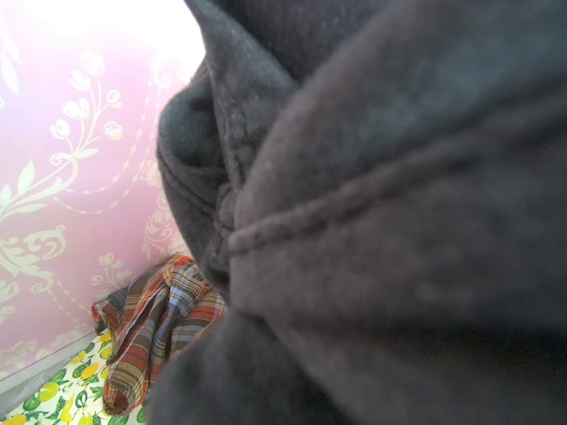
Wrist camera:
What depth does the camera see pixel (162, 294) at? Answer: 36.3 centimetres, roughly.
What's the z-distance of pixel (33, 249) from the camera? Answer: Somewhere near 31.6 centimetres.
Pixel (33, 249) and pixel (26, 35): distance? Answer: They're about 24.2 centimetres apart.
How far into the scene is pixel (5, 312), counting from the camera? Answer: Roughly 32.6 centimetres from the viewpoint.
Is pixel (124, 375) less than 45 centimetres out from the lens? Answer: Yes.
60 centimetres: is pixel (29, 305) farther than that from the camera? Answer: No.
